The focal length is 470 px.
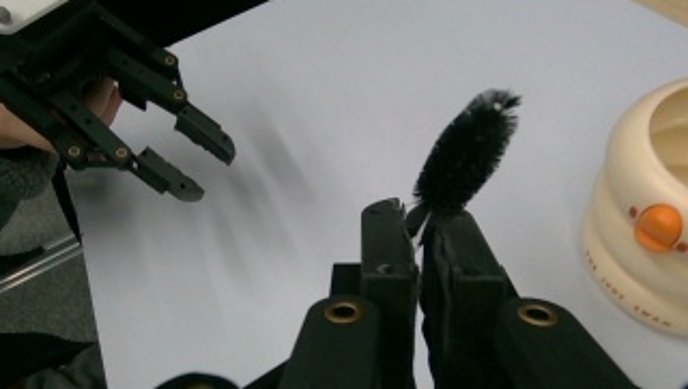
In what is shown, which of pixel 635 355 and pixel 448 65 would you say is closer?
pixel 635 355

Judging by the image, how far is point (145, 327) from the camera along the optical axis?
316 mm

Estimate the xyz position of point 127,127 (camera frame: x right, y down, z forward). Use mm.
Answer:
(-204, -63, 452)

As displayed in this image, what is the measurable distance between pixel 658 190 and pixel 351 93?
269 millimetres

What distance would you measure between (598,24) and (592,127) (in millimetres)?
118

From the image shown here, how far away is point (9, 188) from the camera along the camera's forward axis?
33.6cm

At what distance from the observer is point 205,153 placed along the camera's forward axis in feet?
1.326

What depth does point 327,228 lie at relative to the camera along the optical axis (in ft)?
1.074

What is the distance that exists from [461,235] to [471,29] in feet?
1.234

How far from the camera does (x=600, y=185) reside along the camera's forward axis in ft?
0.753

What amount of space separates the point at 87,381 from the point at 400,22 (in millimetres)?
420

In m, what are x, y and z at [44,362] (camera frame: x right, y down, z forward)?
(-0.287, 0.161, 0.456)

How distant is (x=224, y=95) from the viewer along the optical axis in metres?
0.444

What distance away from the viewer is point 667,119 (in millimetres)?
222

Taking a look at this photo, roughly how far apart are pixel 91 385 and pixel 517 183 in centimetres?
36.9

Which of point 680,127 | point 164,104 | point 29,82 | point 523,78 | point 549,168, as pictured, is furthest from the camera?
point 523,78

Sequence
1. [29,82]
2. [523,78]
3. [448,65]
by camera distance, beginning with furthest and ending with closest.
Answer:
[448,65] → [523,78] → [29,82]

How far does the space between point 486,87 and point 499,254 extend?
152 mm

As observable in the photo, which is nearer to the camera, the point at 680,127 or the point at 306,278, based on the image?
the point at 680,127

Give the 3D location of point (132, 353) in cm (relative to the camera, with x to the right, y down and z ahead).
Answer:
(-13.7, 10.3, 30.7)

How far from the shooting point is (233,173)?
0.382m

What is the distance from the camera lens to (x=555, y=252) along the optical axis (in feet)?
0.904

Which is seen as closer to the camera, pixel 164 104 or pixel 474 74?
pixel 164 104
